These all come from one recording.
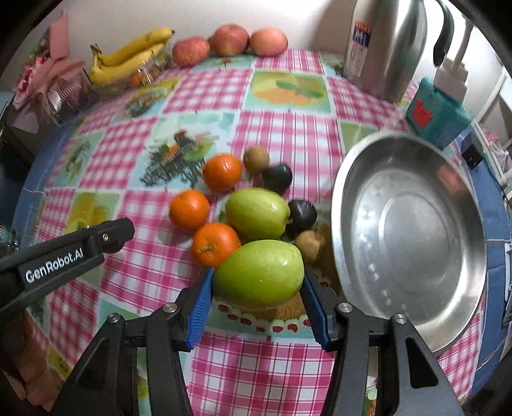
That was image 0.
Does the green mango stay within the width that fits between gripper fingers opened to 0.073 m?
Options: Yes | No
Yes
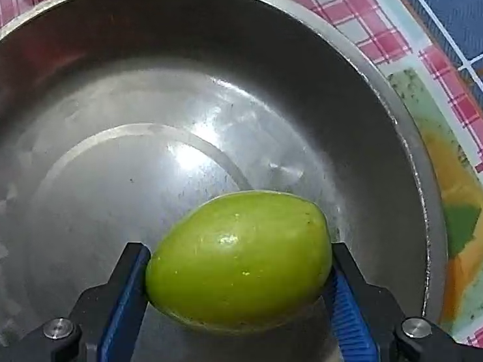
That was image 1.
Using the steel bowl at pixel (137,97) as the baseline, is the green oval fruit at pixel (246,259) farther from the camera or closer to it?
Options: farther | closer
closer
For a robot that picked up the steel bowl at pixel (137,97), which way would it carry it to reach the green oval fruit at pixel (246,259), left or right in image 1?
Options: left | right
right
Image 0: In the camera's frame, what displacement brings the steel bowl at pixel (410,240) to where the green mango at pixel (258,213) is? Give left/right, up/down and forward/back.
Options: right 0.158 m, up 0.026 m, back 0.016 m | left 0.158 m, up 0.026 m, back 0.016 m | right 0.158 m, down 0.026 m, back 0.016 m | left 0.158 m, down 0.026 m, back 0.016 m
left 0.158 m, up 0.026 m, back 0.016 m
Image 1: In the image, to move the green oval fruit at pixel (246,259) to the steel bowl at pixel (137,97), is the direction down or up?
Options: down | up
up
